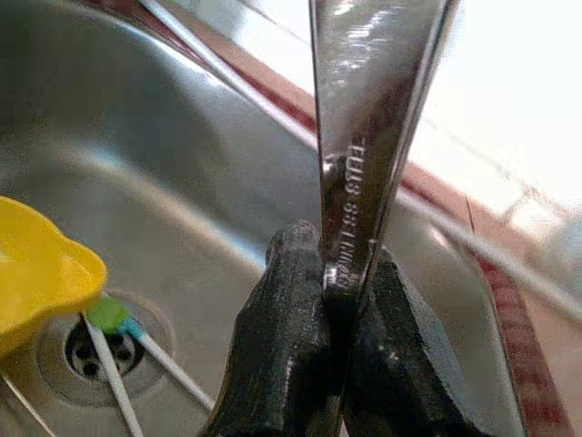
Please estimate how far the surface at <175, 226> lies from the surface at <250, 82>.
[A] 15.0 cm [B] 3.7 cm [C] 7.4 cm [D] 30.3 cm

[A] 15.0 cm

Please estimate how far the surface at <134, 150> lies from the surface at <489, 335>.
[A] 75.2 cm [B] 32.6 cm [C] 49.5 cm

[B] 32.6 cm

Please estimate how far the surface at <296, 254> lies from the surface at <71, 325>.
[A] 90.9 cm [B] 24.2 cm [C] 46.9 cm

[B] 24.2 cm

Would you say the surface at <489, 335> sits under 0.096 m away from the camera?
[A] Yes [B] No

[B] No

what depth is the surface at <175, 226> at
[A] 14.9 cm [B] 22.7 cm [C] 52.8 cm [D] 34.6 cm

[D] 34.6 cm

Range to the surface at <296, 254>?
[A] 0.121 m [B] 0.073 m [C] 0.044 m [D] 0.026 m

[B] 0.073 m

